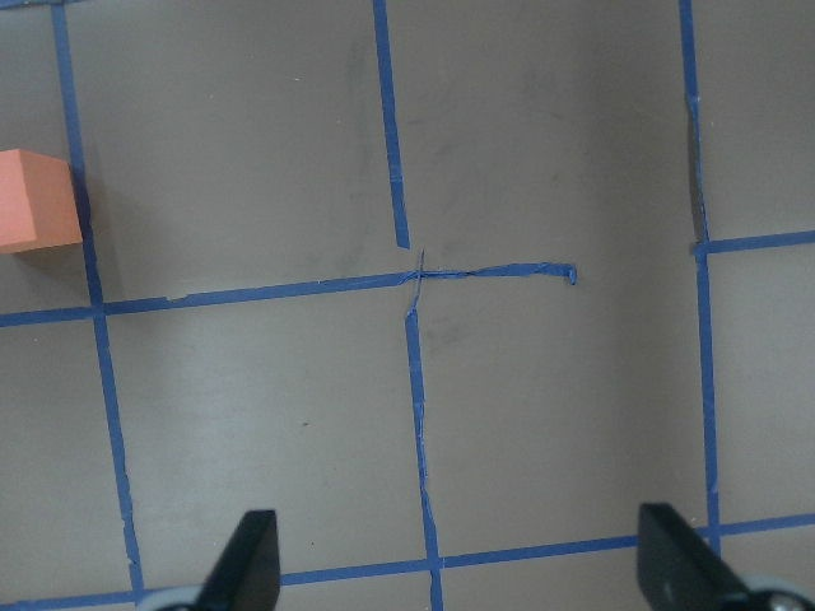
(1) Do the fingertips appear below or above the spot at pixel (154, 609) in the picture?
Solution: The fingertips appear above the spot at pixel (154, 609) in the picture.
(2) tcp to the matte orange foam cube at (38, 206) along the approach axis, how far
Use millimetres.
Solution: 253 mm from the fingertips.
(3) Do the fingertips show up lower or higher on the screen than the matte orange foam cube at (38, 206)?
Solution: The fingertips are lower in the picture.
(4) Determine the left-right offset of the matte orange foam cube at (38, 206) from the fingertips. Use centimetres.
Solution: 26.9 cm left, approximately.
